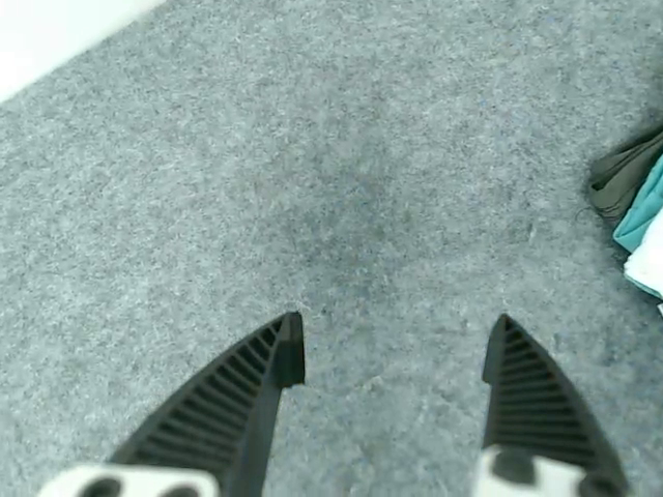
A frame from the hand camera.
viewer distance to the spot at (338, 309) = 26 cm
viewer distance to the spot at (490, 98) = 29 cm
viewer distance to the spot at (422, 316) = 26 cm
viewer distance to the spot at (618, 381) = 25 cm
